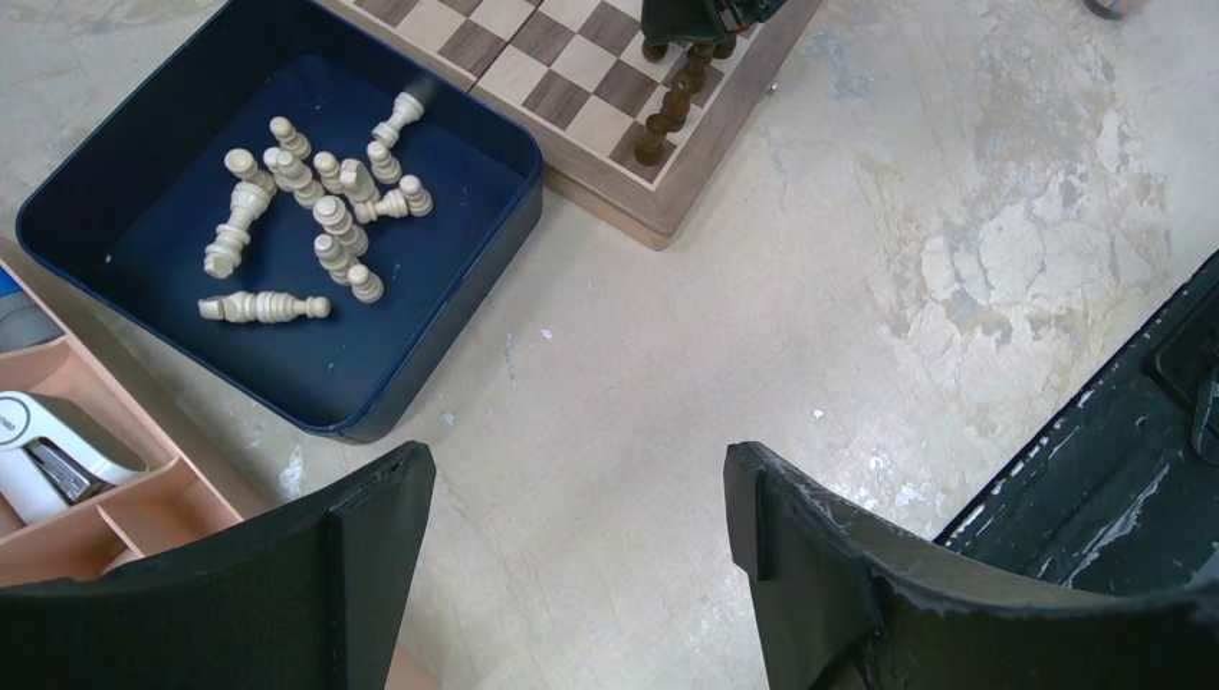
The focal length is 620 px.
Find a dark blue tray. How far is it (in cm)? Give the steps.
Pixel: (124, 212)
Edge pixels: (190, 356), (386, 46)
Apparent size = √((386 - 190)² + (356 - 46)²) = 367 px
Real size ≈ 19.6 cm
Depth = focal length · real size / apparent size = 620 · 19.6 / 367 = 33.1 cm
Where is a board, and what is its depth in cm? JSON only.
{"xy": [544, 56], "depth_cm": 36.6}
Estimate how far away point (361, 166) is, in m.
0.326
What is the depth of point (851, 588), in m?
0.078
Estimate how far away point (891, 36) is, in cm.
43.5
